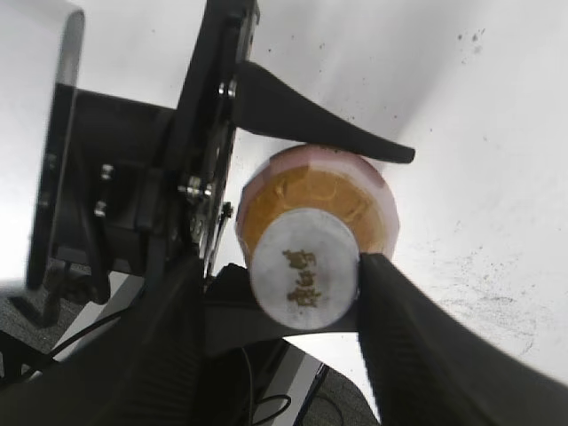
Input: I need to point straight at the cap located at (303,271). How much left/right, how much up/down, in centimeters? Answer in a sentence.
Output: To aim the arm at the cap located at (303,271), jog it 0.6cm to the right and 1.0cm up.
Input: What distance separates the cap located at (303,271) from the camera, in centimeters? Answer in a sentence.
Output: Relative to the camera, the cap located at (303,271) sits at a depth of 11.1cm.
